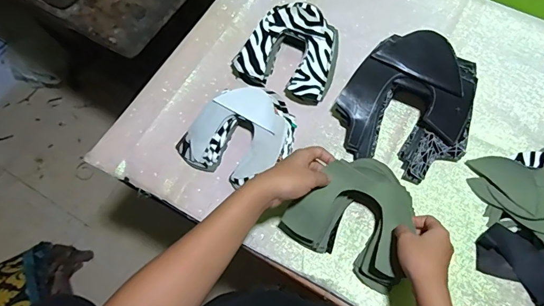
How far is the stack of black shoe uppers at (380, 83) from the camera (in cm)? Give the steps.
Edges: (417, 30), (417, 184)
Real size ≈ 23.6 cm
Apparent size = 184 - 30 = 154 px
Focal length ≈ 390 px
Depth = focal length * real size / apparent size = 390 * 23.6 / 154 = 59.8 cm
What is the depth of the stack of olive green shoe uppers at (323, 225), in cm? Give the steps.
Edges: (287, 208), (400, 279)
Real size ≈ 18.9 cm
Apparent size = sqrt((400 - 287)^2 + (279 - 208)^2) = 133 px
Depth = focal length * real size / apparent size = 390 * 18.9 / 133 = 55.4 cm
